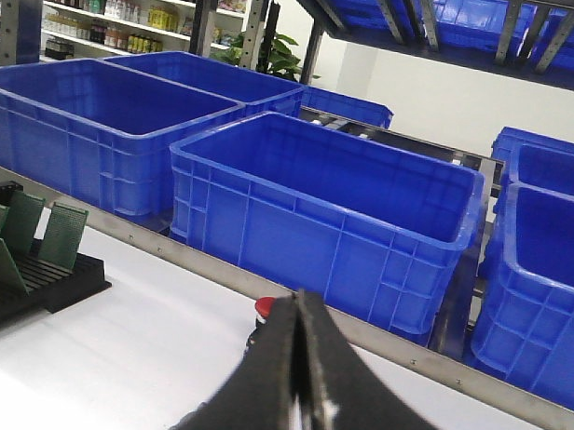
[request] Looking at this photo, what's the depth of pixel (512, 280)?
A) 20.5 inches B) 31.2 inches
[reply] A
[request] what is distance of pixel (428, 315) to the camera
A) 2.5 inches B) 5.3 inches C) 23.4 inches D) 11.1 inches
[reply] C
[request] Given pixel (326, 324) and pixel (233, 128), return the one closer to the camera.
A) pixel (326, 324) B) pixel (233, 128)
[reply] A
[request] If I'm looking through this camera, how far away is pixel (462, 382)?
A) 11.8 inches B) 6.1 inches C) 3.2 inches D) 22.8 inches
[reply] D
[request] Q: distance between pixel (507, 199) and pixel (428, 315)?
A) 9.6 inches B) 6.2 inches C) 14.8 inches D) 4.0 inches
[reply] A
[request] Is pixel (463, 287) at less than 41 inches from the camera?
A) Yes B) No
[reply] A
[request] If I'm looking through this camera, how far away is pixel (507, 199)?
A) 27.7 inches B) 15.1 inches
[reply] A
